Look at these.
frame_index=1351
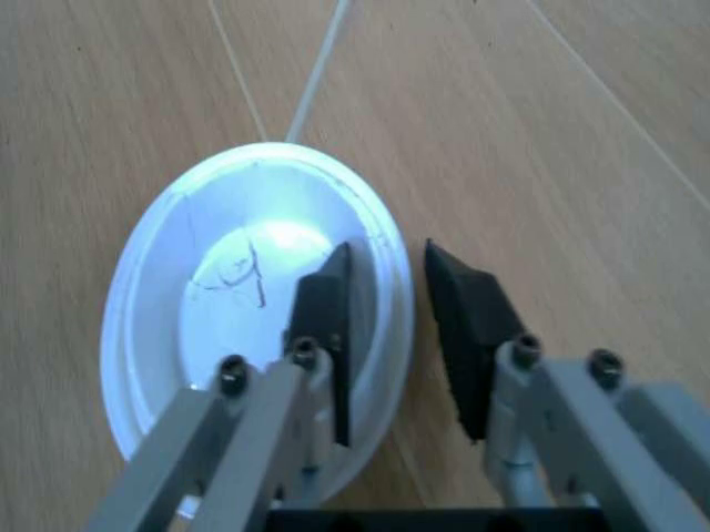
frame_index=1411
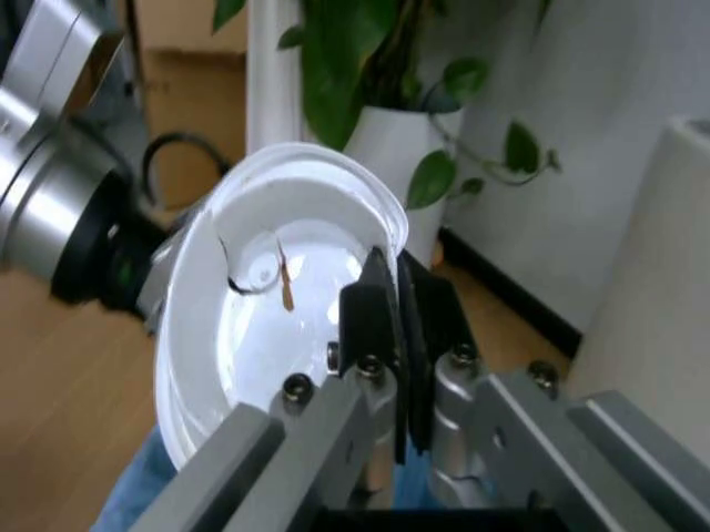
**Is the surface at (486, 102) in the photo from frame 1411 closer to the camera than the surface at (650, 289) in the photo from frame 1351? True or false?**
False.

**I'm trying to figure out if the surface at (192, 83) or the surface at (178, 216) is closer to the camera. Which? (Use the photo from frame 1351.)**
surface at (178, 216)

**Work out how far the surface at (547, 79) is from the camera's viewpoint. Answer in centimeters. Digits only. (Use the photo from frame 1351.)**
17.1

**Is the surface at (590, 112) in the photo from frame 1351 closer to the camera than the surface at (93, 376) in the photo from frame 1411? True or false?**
True.

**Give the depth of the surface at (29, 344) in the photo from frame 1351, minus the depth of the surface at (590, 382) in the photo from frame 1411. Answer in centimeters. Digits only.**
-28.0

